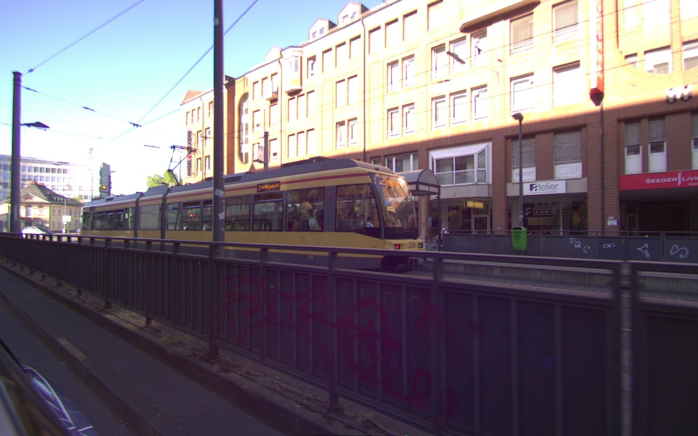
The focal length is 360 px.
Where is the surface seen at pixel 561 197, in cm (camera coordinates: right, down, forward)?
(1285, -110, 2142)

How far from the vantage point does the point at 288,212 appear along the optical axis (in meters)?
11.3

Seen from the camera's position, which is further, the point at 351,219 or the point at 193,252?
the point at 193,252

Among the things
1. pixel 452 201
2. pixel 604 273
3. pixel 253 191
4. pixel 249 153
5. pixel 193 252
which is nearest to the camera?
pixel 604 273

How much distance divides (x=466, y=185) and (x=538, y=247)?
423 inches

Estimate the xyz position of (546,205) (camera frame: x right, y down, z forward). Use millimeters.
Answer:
(13943, -785, 24879)

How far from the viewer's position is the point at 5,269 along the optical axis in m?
10.4

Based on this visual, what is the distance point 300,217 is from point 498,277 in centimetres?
761

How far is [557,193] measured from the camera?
18905mm

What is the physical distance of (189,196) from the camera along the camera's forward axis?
15.6 meters

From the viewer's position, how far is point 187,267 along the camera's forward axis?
12.8 meters

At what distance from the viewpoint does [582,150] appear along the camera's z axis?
724 inches

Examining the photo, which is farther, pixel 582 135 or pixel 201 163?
pixel 201 163

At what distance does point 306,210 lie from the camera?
41.0ft

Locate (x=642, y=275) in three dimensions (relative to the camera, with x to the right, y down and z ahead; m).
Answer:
(6.51, 1.23, 7.90)

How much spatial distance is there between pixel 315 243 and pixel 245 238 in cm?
360

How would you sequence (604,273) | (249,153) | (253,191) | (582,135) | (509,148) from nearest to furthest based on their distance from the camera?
(604,273), (253,191), (582,135), (509,148), (249,153)

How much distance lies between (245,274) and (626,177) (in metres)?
17.8

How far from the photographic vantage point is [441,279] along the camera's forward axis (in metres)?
9.74

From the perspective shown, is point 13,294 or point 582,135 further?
point 582,135

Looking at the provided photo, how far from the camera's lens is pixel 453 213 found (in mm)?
29317

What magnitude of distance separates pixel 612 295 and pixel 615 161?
1298 cm

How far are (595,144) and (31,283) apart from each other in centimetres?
2202
